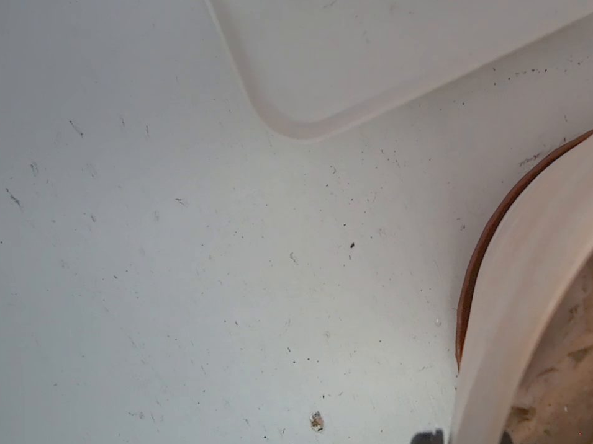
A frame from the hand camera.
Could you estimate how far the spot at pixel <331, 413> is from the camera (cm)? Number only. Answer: 23.0
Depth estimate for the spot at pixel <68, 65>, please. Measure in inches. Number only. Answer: 10.5
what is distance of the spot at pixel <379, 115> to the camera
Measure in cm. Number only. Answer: 20.1
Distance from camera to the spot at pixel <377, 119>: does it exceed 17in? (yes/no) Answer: no
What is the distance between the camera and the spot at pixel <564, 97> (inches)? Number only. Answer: 6.6
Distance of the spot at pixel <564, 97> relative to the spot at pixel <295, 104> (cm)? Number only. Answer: 13.3
